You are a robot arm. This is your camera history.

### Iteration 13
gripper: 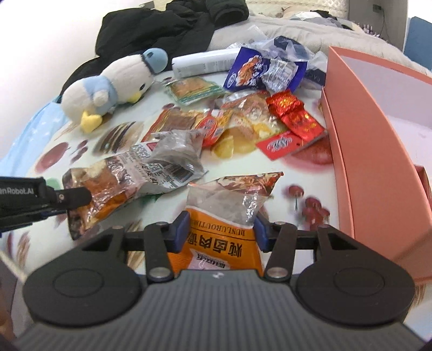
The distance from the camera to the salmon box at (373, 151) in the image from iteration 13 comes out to 12.0 cm.
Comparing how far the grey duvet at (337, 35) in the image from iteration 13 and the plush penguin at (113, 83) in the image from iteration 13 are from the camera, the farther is the grey duvet.

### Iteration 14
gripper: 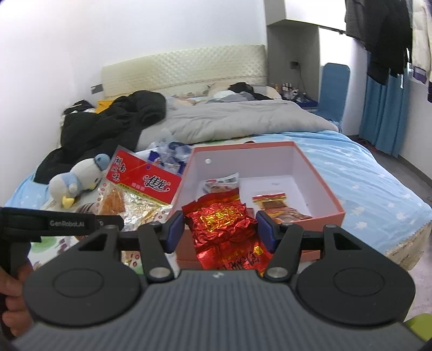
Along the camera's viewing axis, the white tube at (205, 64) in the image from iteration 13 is 44.2 cm out.
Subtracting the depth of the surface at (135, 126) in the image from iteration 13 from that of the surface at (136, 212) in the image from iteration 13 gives -13.3 cm.
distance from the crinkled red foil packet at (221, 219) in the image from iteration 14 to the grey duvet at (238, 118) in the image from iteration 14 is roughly 87.2 cm
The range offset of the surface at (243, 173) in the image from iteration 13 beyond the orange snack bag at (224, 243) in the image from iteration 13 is 12.7 cm.
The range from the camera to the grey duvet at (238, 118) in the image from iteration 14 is 95.4 cm.
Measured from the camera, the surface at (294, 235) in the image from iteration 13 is 8.1 cm away.
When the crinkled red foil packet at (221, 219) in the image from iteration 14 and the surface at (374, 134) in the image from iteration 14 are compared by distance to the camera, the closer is the crinkled red foil packet at (221, 219) in the image from iteration 14.
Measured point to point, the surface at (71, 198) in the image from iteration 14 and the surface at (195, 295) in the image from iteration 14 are 69.4 cm apart.
